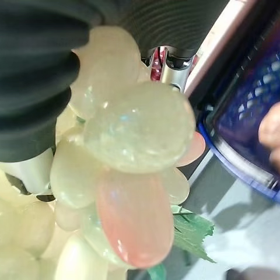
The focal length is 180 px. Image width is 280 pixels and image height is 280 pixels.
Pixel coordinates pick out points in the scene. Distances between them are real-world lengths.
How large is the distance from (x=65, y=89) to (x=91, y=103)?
0.042ft

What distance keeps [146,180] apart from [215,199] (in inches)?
25.84

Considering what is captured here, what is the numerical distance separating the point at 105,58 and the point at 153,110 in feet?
0.082

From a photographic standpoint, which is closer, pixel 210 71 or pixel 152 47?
pixel 152 47

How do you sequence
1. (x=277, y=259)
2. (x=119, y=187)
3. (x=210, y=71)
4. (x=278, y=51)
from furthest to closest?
(x=277, y=259) → (x=278, y=51) → (x=210, y=71) → (x=119, y=187)

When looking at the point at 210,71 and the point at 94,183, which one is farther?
the point at 210,71

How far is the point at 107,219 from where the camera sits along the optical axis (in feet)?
0.234

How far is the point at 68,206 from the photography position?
3.08 inches

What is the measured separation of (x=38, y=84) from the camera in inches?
1.93

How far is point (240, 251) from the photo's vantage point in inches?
21.99

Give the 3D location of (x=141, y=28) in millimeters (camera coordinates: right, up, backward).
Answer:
(1, 46, -80)

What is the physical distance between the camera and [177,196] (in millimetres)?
112

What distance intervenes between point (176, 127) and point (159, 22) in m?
0.045

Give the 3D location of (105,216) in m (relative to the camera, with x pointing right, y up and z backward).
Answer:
(-0.014, -0.031, -0.072)

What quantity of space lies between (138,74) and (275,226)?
0.628m

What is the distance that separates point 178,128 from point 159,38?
1.90 inches

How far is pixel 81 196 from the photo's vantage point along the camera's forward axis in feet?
0.241

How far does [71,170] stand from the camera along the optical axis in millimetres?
72

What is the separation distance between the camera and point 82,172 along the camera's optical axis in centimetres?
7.3

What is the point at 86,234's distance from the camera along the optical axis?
83mm

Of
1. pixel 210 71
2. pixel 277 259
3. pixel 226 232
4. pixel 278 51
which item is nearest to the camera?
pixel 210 71

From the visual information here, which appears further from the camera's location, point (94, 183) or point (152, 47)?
point (152, 47)

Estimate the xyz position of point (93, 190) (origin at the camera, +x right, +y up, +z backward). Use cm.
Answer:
(-1.9, -2.1, -7.4)
